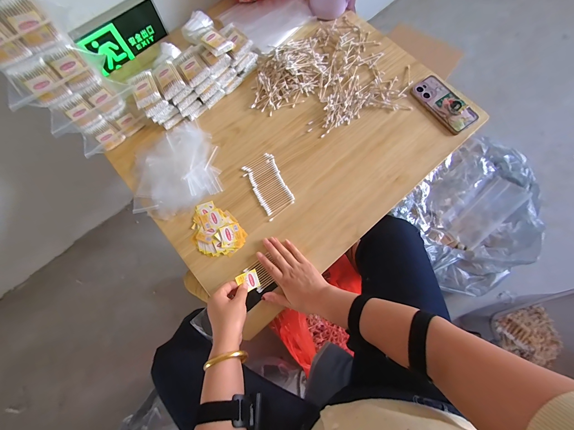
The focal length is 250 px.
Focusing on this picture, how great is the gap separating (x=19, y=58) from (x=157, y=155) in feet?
0.847

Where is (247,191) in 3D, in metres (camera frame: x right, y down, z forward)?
(-0.093, -0.054, 0.592)

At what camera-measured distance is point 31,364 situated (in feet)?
3.097

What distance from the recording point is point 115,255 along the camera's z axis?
1.053 m

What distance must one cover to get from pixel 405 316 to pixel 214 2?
92.5 centimetres

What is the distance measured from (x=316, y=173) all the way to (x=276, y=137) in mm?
142

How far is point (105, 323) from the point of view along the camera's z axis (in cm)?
102.2

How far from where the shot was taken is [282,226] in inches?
22.25

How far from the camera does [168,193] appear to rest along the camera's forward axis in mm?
580

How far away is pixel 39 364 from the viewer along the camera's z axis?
0.952 metres

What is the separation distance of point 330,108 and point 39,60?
0.567 m

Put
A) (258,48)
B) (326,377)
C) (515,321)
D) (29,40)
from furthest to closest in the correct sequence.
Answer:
(515,321), (258,48), (326,377), (29,40)

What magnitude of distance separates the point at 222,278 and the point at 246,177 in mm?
236

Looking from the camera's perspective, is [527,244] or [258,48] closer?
[258,48]

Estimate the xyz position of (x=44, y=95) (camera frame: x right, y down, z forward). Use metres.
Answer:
(-0.449, -0.222, 0.471)

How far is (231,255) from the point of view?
1.822 ft

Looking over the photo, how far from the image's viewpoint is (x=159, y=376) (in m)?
0.525

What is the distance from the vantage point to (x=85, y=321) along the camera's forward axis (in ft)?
3.319

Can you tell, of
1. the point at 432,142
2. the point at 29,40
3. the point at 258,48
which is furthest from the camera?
the point at 258,48

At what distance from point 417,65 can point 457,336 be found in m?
0.687

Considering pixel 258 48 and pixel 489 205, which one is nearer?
pixel 258 48

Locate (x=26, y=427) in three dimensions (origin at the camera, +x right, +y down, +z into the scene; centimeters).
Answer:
(-93.6, 76.5, 91.3)

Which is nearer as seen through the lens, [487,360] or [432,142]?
[487,360]
